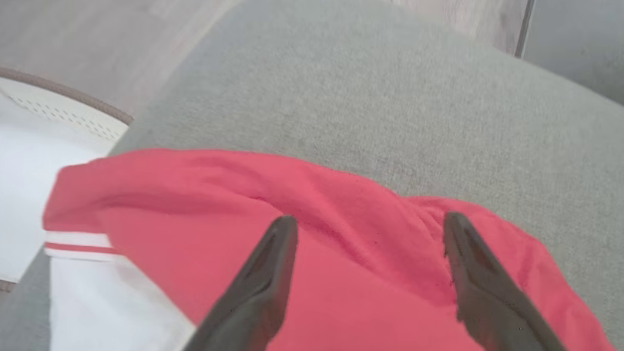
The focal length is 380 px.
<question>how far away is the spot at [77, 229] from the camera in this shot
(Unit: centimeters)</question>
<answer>Approximately 23.1 centimeters.</answer>
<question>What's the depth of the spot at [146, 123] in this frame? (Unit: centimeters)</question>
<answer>Approximately 28.1 centimeters.</answer>
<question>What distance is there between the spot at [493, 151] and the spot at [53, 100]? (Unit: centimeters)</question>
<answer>Approximately 52.6 centimeters.</answer>
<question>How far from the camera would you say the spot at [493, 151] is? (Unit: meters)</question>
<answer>Approximately 0.271 meters.</answer>
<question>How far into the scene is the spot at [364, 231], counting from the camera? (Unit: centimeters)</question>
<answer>Approximately 19.2 centimeters.</answer>
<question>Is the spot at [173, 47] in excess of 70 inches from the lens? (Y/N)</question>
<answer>N.</answer>
